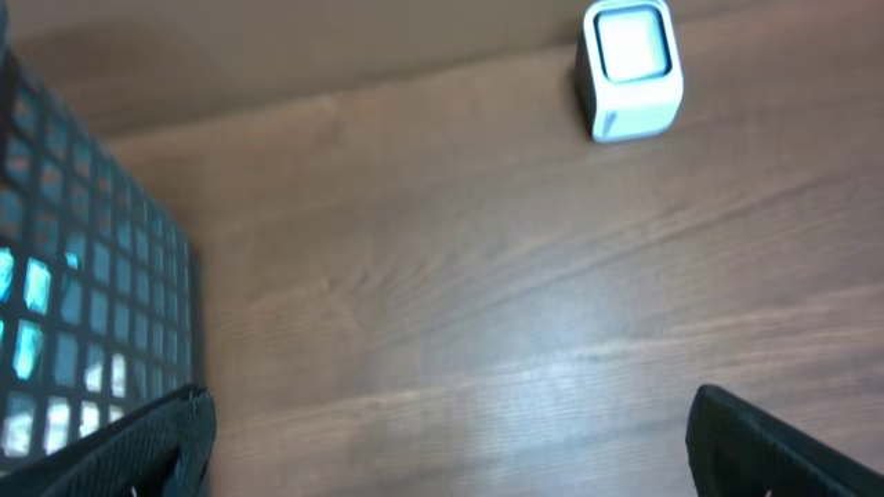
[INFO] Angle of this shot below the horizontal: 65°
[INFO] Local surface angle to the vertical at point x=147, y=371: 6°
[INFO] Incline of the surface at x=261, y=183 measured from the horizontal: 0°
